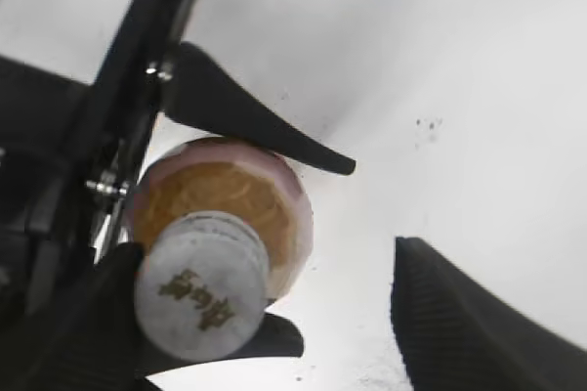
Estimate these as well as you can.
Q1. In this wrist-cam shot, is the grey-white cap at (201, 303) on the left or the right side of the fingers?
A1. left

